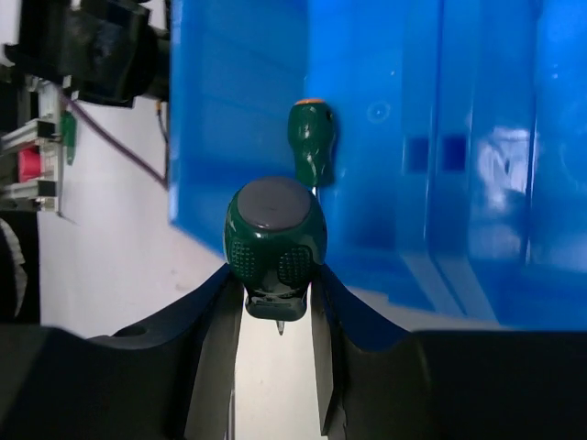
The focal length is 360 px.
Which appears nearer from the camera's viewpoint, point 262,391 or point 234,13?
point 234,13

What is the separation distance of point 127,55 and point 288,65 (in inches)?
4.80

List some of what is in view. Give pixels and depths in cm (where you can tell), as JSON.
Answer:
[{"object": "stubby green-handled screwdriver", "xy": [275, 229], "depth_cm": 10.5}, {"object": "blue bin", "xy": [477, 110]}]

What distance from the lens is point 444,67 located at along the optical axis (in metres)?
0.108

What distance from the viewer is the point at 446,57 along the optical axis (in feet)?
0.354

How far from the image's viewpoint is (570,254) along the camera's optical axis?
0.174 m

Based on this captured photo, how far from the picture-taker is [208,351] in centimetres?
7.5

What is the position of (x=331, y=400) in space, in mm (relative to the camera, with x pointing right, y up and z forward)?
(6, -29, 59)

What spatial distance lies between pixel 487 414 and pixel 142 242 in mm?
475

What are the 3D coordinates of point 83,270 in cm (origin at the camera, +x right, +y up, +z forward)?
(-35.4, -7.6, 59.8)

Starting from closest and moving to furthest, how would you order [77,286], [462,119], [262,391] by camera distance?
[462,119], [262,391], [77,286]

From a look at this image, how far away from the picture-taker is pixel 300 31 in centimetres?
26.8

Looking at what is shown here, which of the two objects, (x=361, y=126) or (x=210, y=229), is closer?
(x=210, y=229)

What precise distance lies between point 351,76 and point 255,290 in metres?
0.191

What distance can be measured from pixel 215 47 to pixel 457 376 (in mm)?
228

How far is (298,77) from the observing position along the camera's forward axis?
26.9 centimetres

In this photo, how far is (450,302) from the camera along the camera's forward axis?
0.143 meters

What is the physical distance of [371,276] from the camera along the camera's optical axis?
0.192 m
